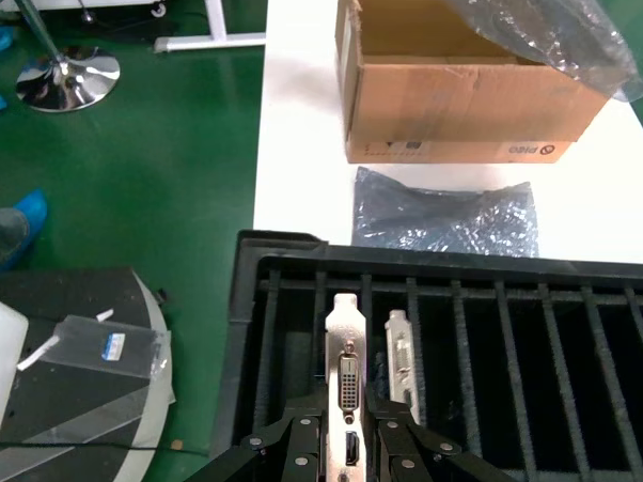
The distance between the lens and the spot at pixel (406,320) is 0.360 metres.
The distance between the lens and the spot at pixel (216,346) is 1.153 metres.
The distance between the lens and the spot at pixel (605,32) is 0.265 metres.
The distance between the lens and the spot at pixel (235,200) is 1.396 metres.
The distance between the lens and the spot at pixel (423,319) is 0.389 metres.
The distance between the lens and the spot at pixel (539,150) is 0.577 metres.
